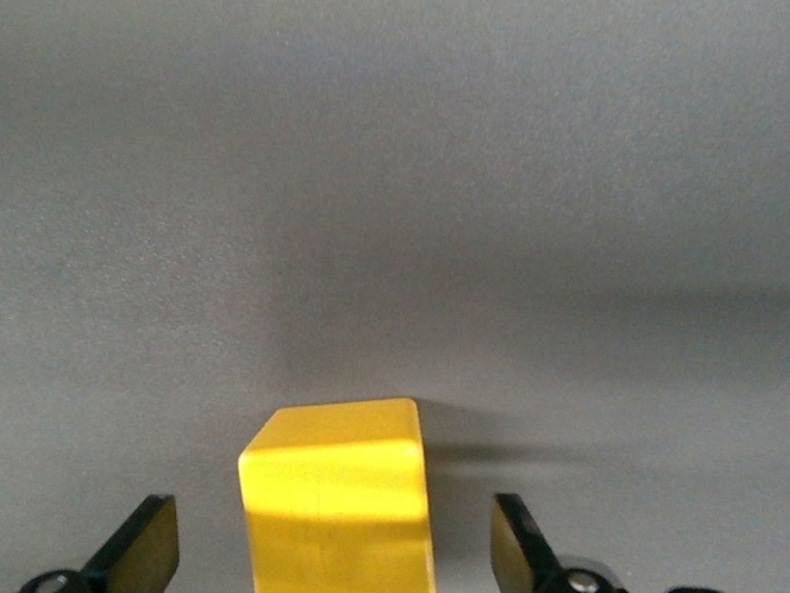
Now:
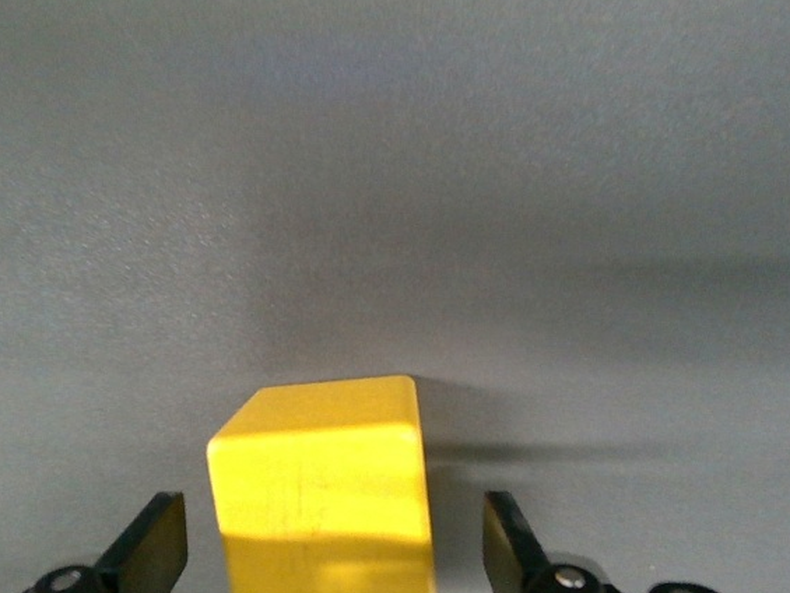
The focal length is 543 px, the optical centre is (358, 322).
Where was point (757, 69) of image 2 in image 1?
[713, 134]
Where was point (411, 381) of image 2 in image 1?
[413, 403]
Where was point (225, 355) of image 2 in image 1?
[247, 379]
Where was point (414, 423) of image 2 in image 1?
[417, 439]
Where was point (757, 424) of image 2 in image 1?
[720, 443]
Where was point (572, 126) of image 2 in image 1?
[555, 180]
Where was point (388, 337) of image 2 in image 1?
[392, 364]
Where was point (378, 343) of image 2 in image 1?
[383, 369]
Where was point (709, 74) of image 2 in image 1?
[673, 138]
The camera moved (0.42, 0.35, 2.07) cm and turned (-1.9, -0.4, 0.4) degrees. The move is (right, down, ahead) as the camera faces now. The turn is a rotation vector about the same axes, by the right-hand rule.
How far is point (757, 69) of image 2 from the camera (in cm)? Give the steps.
In image 1: (713, 134)
Lens distortion: small
Corrected for the turn = (713, 134) rotated by (1.9, 0.4, -0.4) degrees = (721, 110)
Disparity in y = 110 − 69 = 41 px
Pixels from centre = 110 − 322 = -212 px
Depth = (focal length × move down − pixels from centre × move ahead) / disparity = (543 × 0.35 − (-212) × 2.07) / 41 = (190.05 − (-438.84)) / 41 = 628.89 / 41 = 15.3 cm
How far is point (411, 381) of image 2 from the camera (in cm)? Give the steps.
In image 1: (413, 403)
Lens distortion: small
Corrected for the turn = (413, 403) rotated by (1.9, 0.4, -0.4) degrees = (417, 384)
Disparity in x = 417 − 411 = 6 px, too small to triangulate
Depth by eye ≈ 16.1 cm
